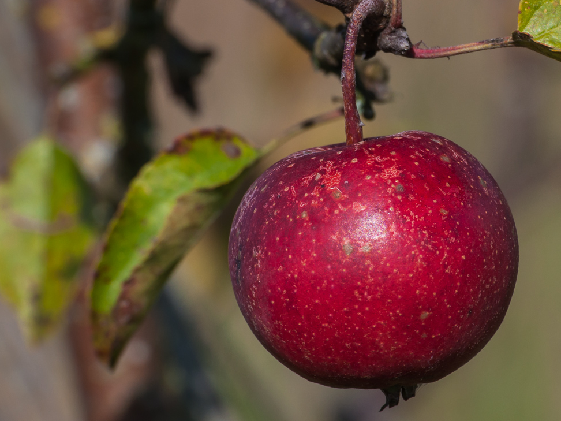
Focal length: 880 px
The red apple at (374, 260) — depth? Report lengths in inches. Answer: Approx. 6.5in
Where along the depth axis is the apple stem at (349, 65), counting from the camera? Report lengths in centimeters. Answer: Approx. 16.6cm
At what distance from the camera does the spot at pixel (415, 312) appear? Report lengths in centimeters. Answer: Approx. 16.9cm
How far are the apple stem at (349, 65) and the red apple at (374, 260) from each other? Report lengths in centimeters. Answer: Approx. 3.7cm
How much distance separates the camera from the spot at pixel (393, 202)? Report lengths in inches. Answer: Approx. 6.6in
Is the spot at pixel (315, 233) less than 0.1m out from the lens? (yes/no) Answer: No
